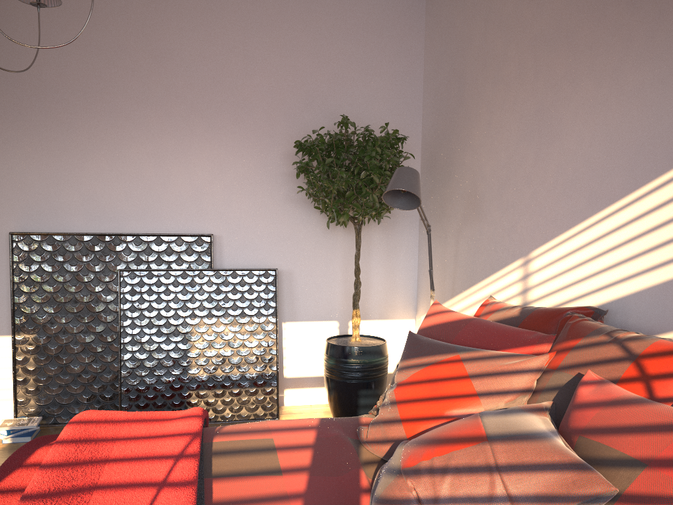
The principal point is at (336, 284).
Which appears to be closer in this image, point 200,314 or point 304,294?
point 200,314

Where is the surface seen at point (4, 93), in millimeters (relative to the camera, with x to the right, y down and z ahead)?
(-2066, -1189, 3627)

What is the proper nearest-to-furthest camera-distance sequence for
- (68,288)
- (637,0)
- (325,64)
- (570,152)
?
(637,0) < (570,152) < (68,288) < (325,64)

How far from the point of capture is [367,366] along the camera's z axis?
3729 mm

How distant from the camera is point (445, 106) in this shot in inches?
150

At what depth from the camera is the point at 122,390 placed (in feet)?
12.2

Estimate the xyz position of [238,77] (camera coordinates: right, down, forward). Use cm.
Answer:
(-66, -140, 392)

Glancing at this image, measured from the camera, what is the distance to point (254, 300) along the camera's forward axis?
3919 mm

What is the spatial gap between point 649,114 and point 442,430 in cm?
138

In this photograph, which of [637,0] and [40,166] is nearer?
[637,0]

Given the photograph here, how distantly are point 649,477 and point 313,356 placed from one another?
3.15 metres

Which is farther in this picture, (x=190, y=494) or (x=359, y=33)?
(x=359, y=33)

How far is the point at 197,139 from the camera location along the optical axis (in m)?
3.91

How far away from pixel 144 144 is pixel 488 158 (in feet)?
7.23

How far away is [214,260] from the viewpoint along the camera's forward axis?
4014 millimetres

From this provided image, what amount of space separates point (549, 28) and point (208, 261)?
8.03 feet

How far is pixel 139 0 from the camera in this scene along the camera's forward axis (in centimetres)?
374

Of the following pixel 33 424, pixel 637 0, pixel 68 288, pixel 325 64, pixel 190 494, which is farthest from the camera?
pixel 325 64

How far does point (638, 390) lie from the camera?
166 cm

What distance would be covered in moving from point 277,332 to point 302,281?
0.45 metres

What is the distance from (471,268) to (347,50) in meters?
1.80

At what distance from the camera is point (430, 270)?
11.2 ft

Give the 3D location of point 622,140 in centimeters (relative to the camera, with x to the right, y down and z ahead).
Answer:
(108, -55, 220)
